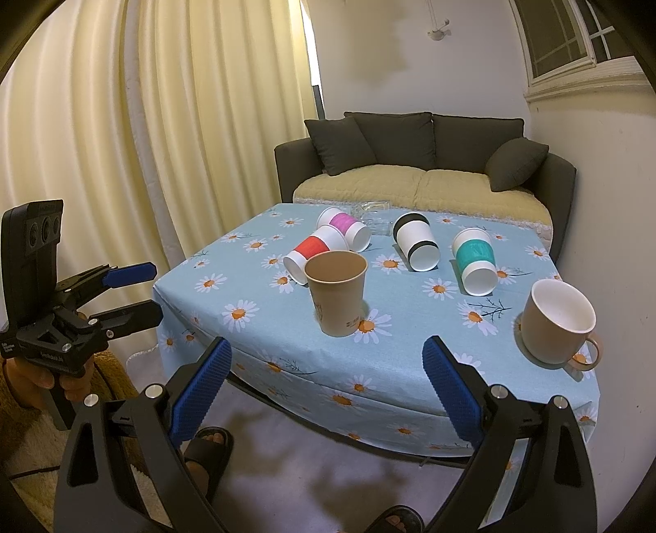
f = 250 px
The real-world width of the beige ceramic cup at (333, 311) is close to 5.5 centimetres.
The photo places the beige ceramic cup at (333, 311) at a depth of 27.2 centimetres.
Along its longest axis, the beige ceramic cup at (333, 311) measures 10.3 centimetres.
